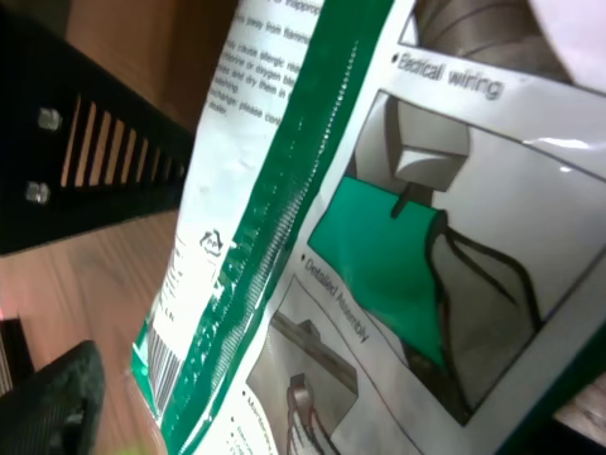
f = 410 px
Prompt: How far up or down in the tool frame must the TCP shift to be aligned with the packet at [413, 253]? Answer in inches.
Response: 1.2 up

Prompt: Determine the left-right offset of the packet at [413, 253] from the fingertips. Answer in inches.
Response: 1.4 right

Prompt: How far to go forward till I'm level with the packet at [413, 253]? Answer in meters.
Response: 0.005

